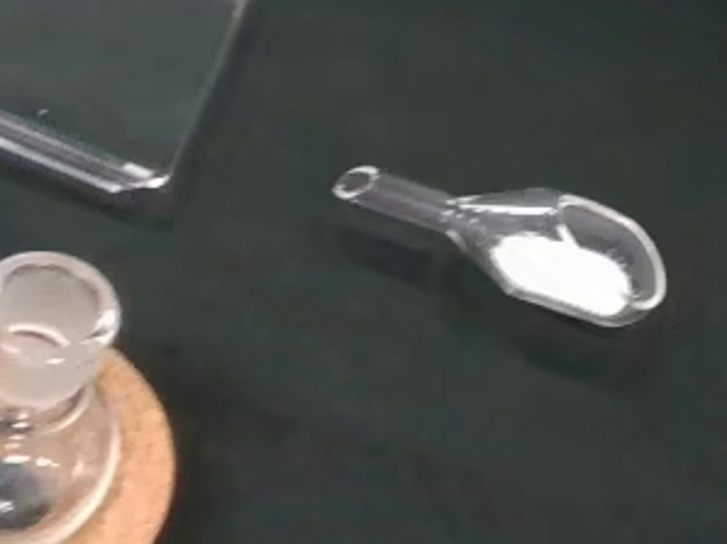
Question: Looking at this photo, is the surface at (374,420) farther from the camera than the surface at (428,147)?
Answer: no

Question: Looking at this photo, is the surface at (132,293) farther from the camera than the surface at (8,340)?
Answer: yes

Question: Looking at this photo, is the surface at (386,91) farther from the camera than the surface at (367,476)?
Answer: yes

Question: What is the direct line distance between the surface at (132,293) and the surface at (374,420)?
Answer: 7.4 centimetres

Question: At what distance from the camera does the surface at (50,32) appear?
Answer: 45.3 centimetres

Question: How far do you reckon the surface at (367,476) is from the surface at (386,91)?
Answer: 14.1 centimetres

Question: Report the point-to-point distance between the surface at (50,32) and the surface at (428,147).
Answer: 12.0 centimetres

